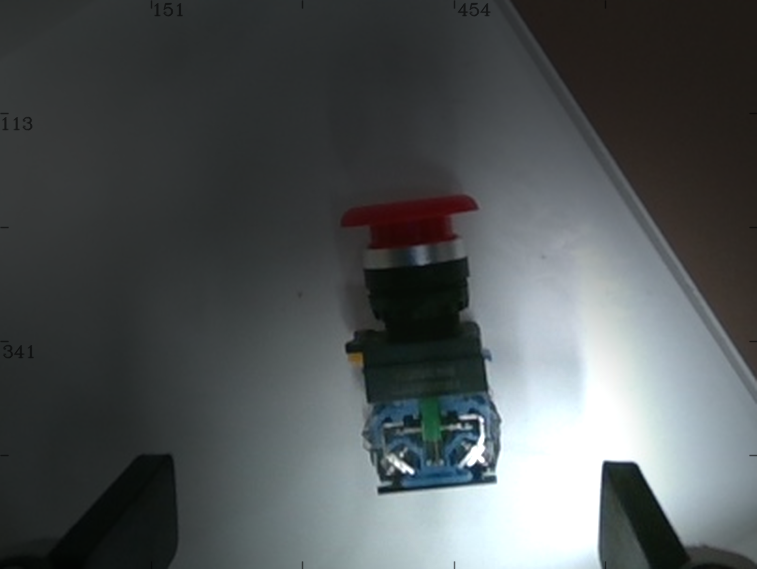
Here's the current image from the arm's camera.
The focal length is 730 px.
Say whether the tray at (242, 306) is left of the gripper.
yes

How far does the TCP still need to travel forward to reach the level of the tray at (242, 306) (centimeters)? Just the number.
8

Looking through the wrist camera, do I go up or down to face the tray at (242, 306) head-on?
up

